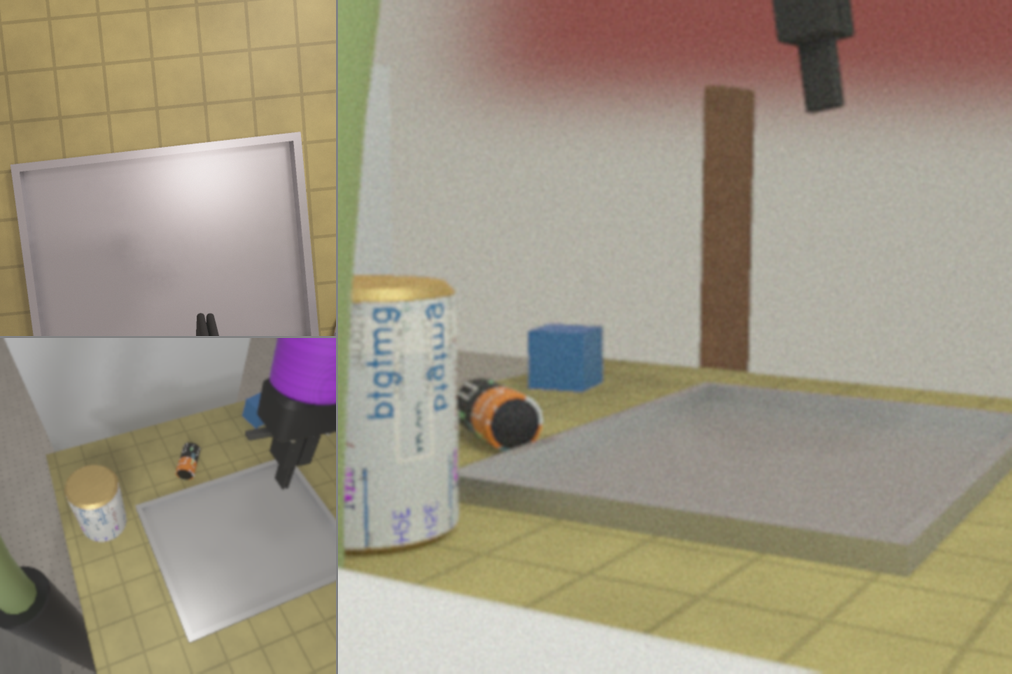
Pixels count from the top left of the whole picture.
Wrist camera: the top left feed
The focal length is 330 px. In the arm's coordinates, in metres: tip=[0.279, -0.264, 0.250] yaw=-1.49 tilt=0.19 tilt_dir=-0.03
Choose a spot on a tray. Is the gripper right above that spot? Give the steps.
Tray: at (169, 240)
Spot straight below the gripper: (174, 233)
Error right in the picture ≈ -0.005 m
Error up in the picture ≈ -0.008 m
Picture right, in the arm's axes = (cos(yaw), sin(yaw)) = (cos(-1.49), sin(-1.49)) = (0.081, -0.997)
Picture up, in the arm's axes = (-sin(yaw), cos(yaw)) = (0.997, 0.081)
Move = error right * picture right + error up * picture up = -0.005 * (0.081, -0.997) + (-0.008) * (0.997, 0.081) = (-0.008, 0.004) m
New position = tip + move = (0.279, -0.264) + (-0.008, 0.004) = (0.271, -0.260) m
Distance to move = sqrt((-0.008)^2 + 0.004^2) = 0.009 m
Lined up (within 0.02 m)? 0.009 < 0.02, so yes
